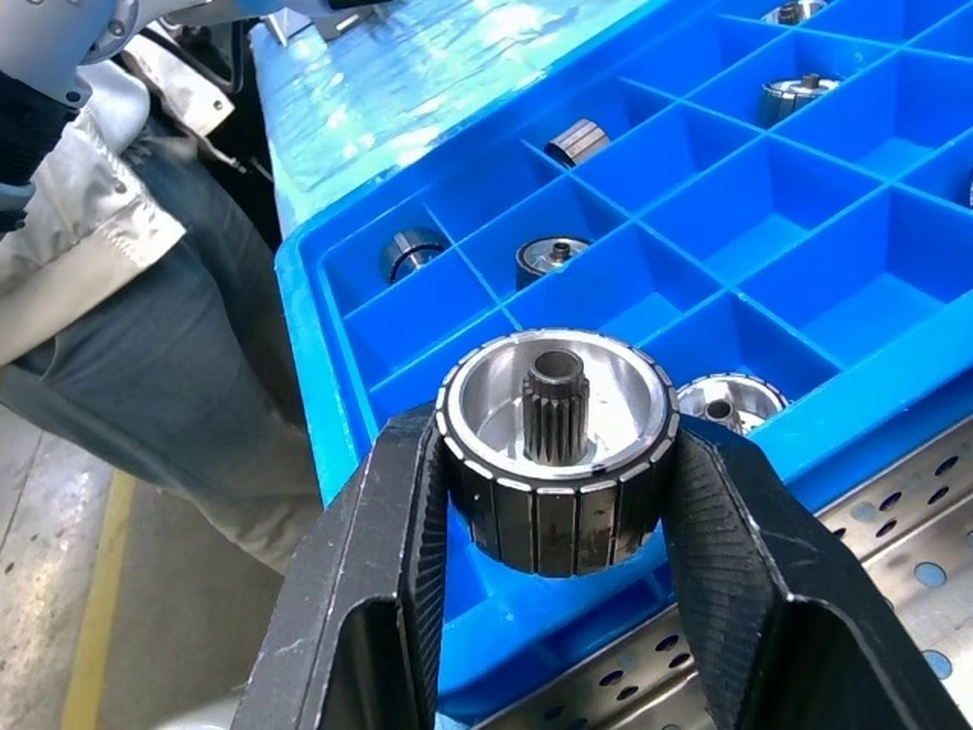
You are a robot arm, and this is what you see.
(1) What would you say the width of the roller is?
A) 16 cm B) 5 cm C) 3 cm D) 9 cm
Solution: C
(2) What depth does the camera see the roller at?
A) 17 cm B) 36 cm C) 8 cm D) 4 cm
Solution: C
